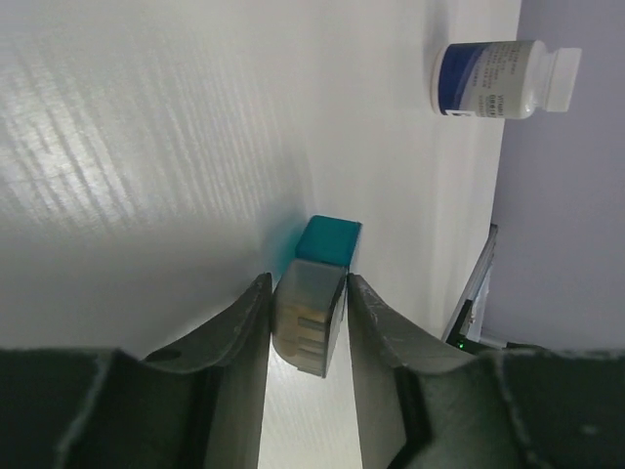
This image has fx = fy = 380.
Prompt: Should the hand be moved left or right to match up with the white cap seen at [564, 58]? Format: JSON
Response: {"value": "right"}

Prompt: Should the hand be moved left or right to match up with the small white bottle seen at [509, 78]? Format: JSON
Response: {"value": "right"}

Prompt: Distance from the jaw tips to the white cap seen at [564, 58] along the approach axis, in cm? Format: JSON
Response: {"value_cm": 15.7}

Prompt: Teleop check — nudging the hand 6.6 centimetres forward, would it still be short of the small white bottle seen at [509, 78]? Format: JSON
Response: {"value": true}

